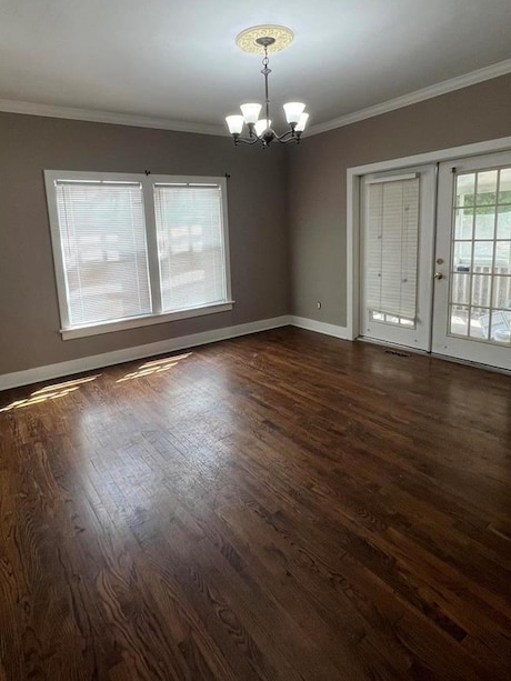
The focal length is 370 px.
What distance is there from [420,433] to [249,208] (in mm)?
3440

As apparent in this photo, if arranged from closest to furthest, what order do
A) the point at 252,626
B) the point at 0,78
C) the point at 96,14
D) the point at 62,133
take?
the point at 252,626
the point at 96,14
the point at 0,78
the point at 62,133

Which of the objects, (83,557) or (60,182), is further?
(60,182)

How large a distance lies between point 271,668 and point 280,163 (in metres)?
5.12

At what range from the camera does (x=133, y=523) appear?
6.51ft

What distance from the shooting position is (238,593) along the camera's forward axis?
1646 millimetres

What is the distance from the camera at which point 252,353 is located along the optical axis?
449 cm

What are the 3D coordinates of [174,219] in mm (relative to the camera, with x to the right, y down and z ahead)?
(-978, -1484, 4257)

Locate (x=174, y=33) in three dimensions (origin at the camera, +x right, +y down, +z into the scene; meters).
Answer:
(-0.52, -1.97, 2.11)

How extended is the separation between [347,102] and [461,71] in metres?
1.04

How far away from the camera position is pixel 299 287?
5.48m

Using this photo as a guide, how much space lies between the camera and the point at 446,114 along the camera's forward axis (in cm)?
346

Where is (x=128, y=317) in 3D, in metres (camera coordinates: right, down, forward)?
(-1.48, -0.30, 4.18)

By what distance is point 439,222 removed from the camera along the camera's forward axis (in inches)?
151

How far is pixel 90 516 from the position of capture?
6.67 feet

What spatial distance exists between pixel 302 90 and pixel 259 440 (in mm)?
3079

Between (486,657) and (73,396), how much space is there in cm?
317

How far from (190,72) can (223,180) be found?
1.83 meters

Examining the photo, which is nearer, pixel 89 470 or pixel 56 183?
pixel 89 470

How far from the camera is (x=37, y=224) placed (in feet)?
11.1

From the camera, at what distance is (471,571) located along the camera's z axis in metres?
1.78

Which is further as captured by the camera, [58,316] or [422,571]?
[58,316]

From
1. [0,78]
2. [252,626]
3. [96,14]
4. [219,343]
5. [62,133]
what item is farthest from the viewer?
[219,343]
